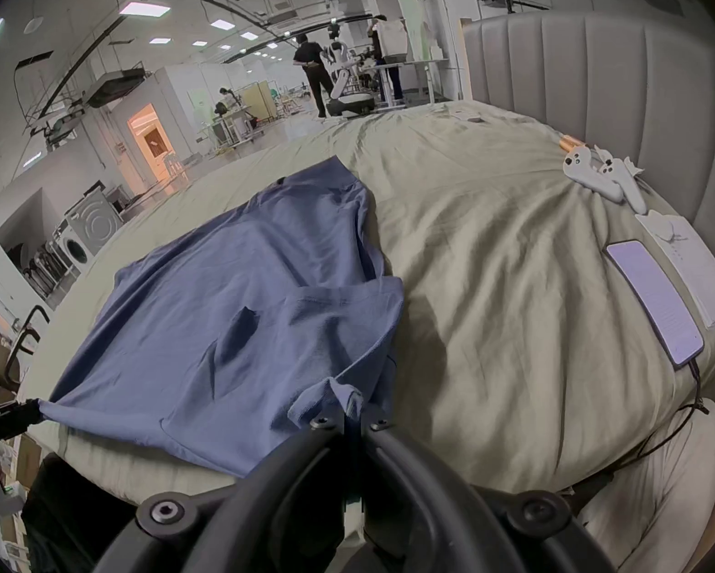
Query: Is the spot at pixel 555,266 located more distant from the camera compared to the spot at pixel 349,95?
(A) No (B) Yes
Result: A
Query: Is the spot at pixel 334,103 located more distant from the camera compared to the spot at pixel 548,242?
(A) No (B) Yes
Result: B
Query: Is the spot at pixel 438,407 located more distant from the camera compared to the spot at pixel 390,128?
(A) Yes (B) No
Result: B
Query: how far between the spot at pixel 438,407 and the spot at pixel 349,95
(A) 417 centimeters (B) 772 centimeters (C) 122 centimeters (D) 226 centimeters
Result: A
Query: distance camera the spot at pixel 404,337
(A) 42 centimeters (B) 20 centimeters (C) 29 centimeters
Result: B
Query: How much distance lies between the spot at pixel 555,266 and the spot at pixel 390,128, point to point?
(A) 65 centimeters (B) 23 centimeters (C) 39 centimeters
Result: A
